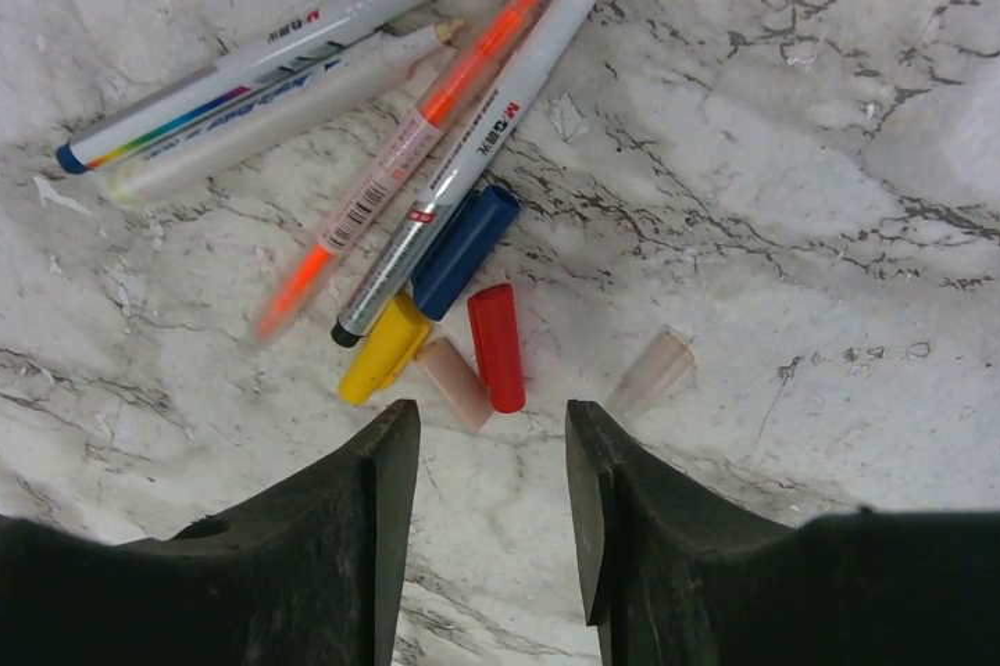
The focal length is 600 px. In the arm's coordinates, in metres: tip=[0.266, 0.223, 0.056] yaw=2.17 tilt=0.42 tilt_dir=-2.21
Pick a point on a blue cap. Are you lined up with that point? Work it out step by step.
Blue cap: at (449, 264)
Spot straight below the gripper: (513, 344)
Offset right in the image ≈ -0.017 m
Offset up in the image ≈ 0.026 m
Image right, in the arm's axes = (cos(yaw), sin(yaw)) = (cos(2.17), sin(2.17)) = (-0.564, 0.826)
Image up, in the arm's axes = (-sin(yaw), cos(yaw)) = (-0.826, -0.564)
Move = offset right × image right + offset up × image up = -0.017 × (-0.564, 0.826) + 0.026 × (-0.826, -0.564) = (-0.012, -0.029) m
Target = tip + move = (0.266, 0.223) + (-0.012, -0.029) = (0.254, 0.194) m
Distance to move = √((-0.012)² + (-0.029)²) = 0.031 m
Lined up (within 0.02 m)? 0.031 ≥ 0.02, so no
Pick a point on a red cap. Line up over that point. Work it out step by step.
Red cap: at (489, 305)
Spot straight below the gripper: (513, 344)
Offset right in the image ≈ -0.007 m
Offset up in the image ≈ 0.013 m
Image right, in the arm's axes = (cos(yaw), sin(yaw)) = (cos(2.17), sin(2.17)) = (-0.564, 0.826)
Image up, in the arm's axes = (-sin(yaw), cos(yaw)) = (-0.826, -0.564)
Move = offset right × image right + offset up × image up = -0.007 × (-0.564, 0.826) + 0.013 × (-0.826, -0.564) = (-0.007, -0.013) m
Target = tip + move = (0.266, 0.223) + (-0.007, -0.013) = (0.259, 0.210) m
Distance to move = √((-0.007)² + (-0.013)²) = 0.015 m
Lined up already (within 0.02 m)? 0.015 < 0.02, so yes
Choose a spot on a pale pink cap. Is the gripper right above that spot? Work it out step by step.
Pale pink cap: at (440, 361)
Spot straight below the gripper: (513, 344)
Offset right in the image ≈ -0.022 m
Offset up in the image ≈ -0.007 m
Image right, in the arm's axes = (cos(yaw), sin(yaw)) = (cos(2.17), sin(2.17)) = (-0.564, 0.826)
Image up, in the arm's axes = (-sin(yaw), cos(yaw)) = (-0.826, -0.564)
Move = offset right × image right + offset up × image up = -0.022 × (-0.564, 0.826) + (-0.007) × (-0.826, -0.564) = (0.018, -0.014) m
Target = tip + move = (0.266, 0.223) + (0.018, -0.014) = (0.284, 0.209) m
Distance to move = √(0.018² + (-0.014)²) = 0.023 m
Lined up (within 0.02 m)? 0.023 ≥ 0.02, so no
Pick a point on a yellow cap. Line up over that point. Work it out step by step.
Yellow cap: at (396, 339)
Spot straight below the gripper: (513, 344)
Offset right in the image ≈ -0.035 m
Offset up in the image ≈ 0.001 m
Image right, in the arm's axes = (cos(yaw), sin(yaw)) = (cos(2.17), sin(2.17)) = (-0.564, 0.826)
Image up, in the arm's axes = (-sin(yaw), cos(yaw)) = (-0.826, -0.564)
Move = offset right × image right + offset up × image up = -0.035 × (-0.564, 0.826) + 0.001 × (-0.826, -0.564) = (0.019, -0.029) m
Target = tip + move = (0.266, 0.223) + (0.019, -0.029) = (0.285, 0.194) m
Distance to move = √(0.019² + (-0.029)²) = 0.035 m
Lined up already (within 0.02 m)? 0.035 ≥ 0.02, so no
